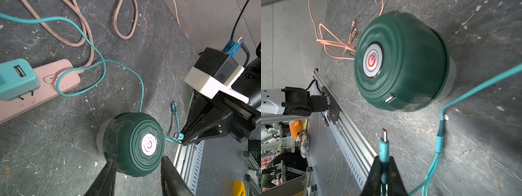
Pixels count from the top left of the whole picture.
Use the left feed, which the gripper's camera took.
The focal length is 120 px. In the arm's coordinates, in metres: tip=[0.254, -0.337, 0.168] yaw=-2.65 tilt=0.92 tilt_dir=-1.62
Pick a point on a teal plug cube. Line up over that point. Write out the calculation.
Teal plug cube: pixel (8, 79)
Where the gripper would land: (107, 153)
Gap right in the image ~ -0.108 m
Gap up in the image ~ 0.075 m
Image right, in the arm's axes = (cos(yaw), sin(yaw)) = (cos(-2.65), sin(-2.65)) = (-0.882, -0.472)
Image up, in the arm's axes = (-sin(yaw), cos(yaw)) = (0.472, -0.882)
Move = gap right * image right + gap up * image up = -0.108 * (-0.882, -0.472) + 0.075 * (0.472, -0.882) = (0.131, -0.015) m
Goal = tip + move = (0.254, -0.337) + (0.131, -0.015) = (0.385, -0.352) m
Distance to move = sqrt(0.131**2 + (-0.015)**2) = 0.132 m
Lined up before the move (within 0.02 m)? 0.132 >= 0.02, so no
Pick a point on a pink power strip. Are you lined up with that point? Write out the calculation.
Pink power strip: pixel (26, 100)
Where the gripper would land: (107, 153)
Gap right in the image ~ -0.099 m
Gap up in the image ~ 0.065 m
Image right, in the arm's axes = (cos(yaw), sin(yaw)) = (cos(-2.65), sin(-2.65)) = (-0.882, -0.472)
Image up, in the arm's axes = (-sin(yaw), cos(yaw)) = (0.472, -0.882)
Move = gap right * image right + gap up * image up = -0.099 * (-0.882, -0.472) + 0.065 * (0.472, -0.882) = (0.118, -0.011) m
Goal = tip + move = (0.254, -0.337) + (0.118, -0.011) = (0.372, -0.348) m
Distance to move = sqrt(0.118**2 + (-0.011)**2) = 0.119 m
Lined up (within 0.02 m)? 0.119 >= 0.02, so no
